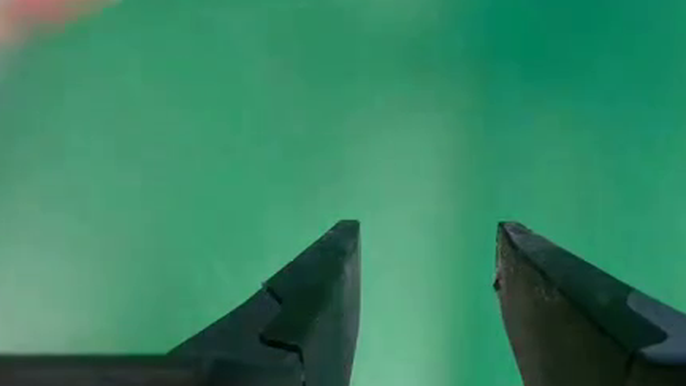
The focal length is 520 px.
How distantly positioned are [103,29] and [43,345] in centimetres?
15.4

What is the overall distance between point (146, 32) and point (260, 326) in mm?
133

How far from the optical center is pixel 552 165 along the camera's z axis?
0.15 meters

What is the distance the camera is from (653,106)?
14.0 cm

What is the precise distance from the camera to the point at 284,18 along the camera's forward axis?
155 millimetres

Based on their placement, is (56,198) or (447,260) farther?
(56,198)

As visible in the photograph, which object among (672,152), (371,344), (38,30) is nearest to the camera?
(672,152)

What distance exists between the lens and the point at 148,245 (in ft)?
0.68

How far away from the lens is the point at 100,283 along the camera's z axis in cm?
22.2

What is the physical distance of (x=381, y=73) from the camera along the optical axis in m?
0.15

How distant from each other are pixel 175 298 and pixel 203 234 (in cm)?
3.5

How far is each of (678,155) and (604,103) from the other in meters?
0.03

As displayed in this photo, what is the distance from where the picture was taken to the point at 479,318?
0.610 feet

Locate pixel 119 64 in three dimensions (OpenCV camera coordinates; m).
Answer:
(-0.073, -0.043, 0.175)

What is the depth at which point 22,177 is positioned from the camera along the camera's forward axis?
206mm

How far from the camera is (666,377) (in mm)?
50

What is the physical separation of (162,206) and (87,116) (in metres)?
0.04

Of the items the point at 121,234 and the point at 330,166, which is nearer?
the point at 330,166

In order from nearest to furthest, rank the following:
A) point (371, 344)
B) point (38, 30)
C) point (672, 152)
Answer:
point (672, 152)
point (38, 30)
point (371, 344)

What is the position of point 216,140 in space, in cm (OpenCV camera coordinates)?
(-4.2, -1.8, 17.9)

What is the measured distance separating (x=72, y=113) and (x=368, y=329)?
13.2 centimetres

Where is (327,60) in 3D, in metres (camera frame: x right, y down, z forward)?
(-0.005, -0.041, 0.158)

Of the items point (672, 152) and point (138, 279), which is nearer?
point (672, 152)
